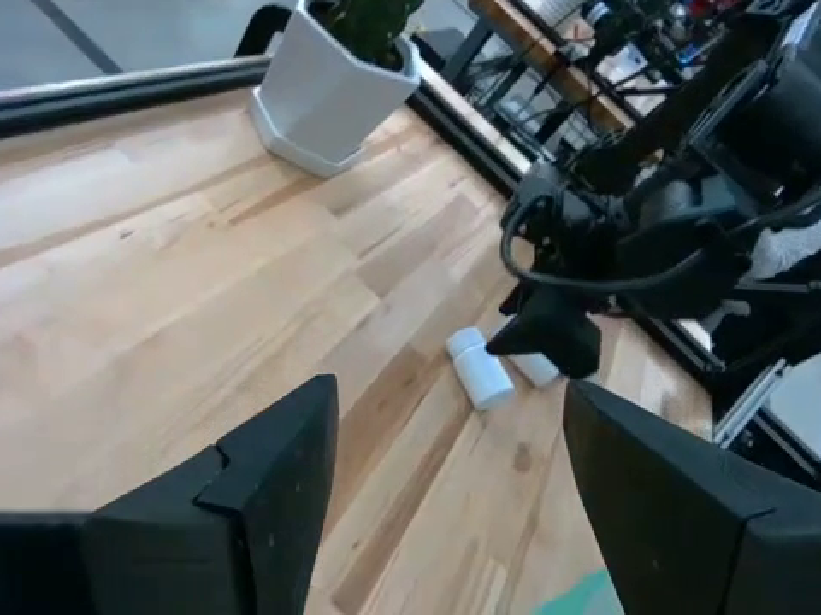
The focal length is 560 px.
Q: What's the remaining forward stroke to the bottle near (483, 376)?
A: About 14.1 inches.
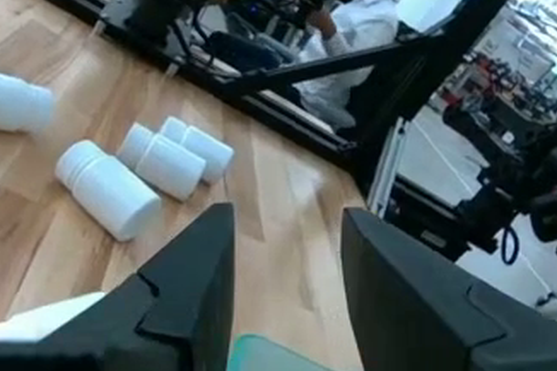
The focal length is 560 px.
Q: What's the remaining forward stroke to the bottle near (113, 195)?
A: About 9.7 inches.
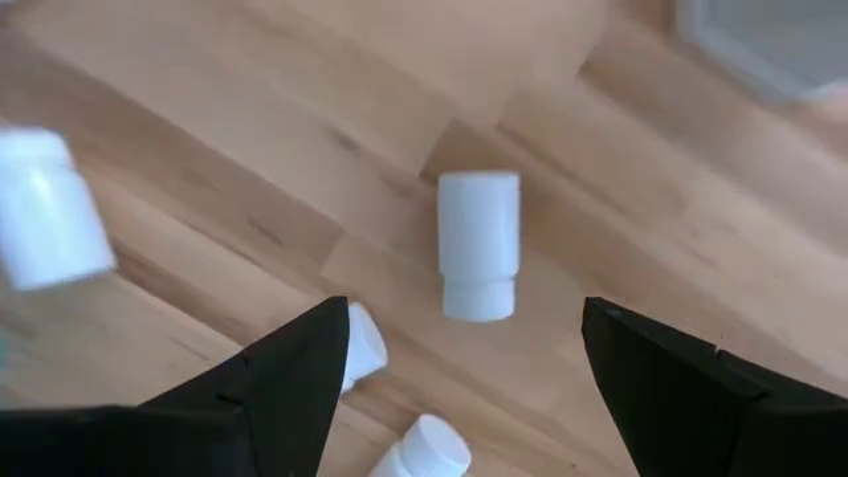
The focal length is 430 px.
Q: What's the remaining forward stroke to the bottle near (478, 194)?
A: About 3.9 inches.
